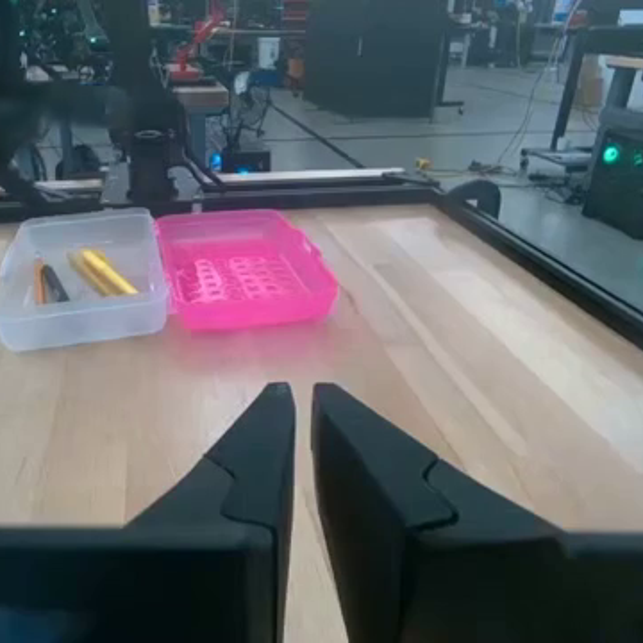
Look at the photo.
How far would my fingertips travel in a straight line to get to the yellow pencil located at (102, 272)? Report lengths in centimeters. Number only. 42.3
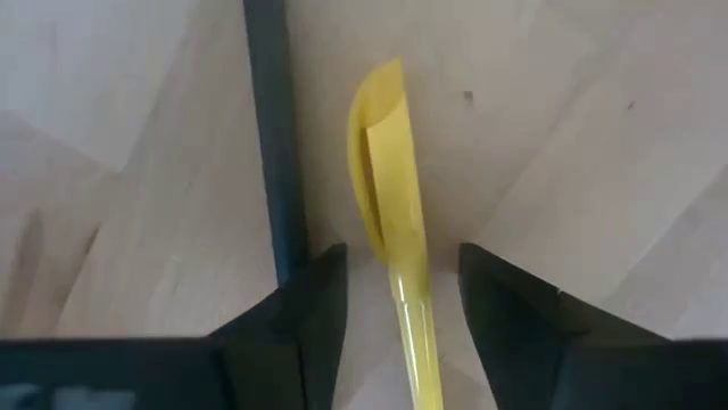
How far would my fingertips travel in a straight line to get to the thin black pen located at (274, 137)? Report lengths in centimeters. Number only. 5.1
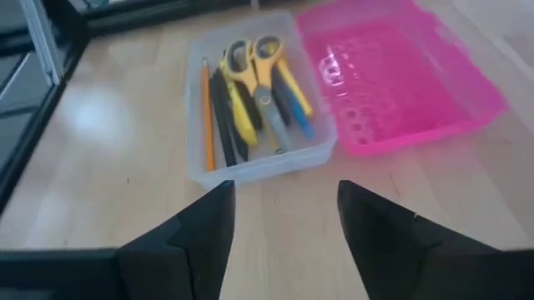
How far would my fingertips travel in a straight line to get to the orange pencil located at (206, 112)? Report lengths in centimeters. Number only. 21.2
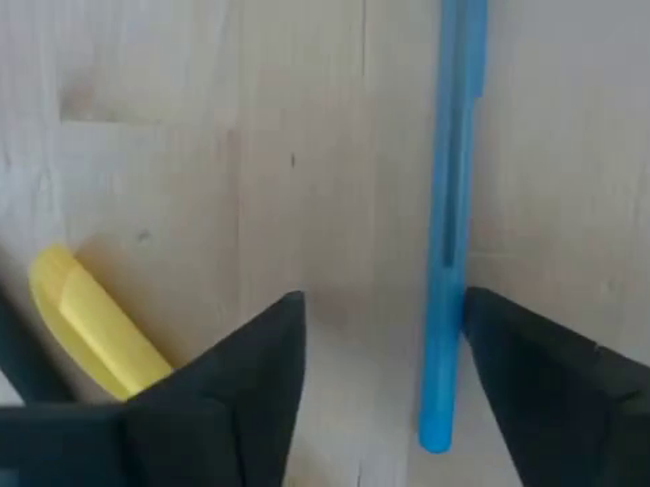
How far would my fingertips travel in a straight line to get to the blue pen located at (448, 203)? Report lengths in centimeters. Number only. 3.4
